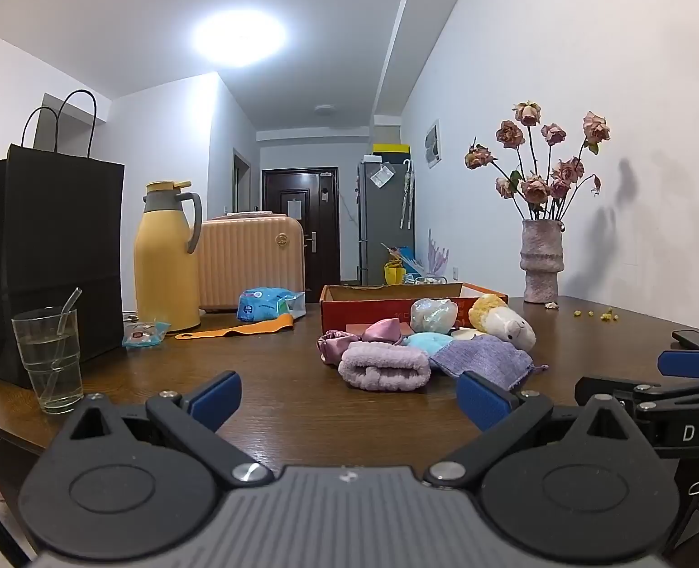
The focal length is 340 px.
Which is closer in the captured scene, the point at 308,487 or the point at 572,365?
the point at 308,487

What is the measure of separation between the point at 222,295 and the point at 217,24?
2.547 meters

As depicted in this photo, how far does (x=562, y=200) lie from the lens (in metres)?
0.814

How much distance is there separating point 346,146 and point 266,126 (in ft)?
4.236

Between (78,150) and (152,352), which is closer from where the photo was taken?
(152,352)

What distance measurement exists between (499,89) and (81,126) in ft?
13.513

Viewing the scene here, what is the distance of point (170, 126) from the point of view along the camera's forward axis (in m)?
2.757

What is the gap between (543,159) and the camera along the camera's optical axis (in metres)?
1.106

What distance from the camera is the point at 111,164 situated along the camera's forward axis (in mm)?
454

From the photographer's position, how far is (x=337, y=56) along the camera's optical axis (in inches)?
108.16

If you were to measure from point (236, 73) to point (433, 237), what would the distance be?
8.511ft

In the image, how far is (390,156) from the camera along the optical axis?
11.285 ft

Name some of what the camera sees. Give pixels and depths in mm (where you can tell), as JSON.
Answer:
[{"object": "black paper bag", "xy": [58, 260]}, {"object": "straw", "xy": [69, 302], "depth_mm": 261}, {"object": "dark brown wooden tabletop", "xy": [284, 365], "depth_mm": 453}, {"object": "yellow thermos jug", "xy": [166, 260], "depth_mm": 605}]

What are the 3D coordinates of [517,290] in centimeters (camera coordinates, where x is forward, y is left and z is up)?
(142.2, -77.3, -2.9)

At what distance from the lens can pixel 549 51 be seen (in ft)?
2.895

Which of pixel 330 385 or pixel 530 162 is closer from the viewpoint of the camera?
pixel 330 385

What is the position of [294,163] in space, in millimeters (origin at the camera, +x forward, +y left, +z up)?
(5020, 867, 1894)

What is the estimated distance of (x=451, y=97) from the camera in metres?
2.040
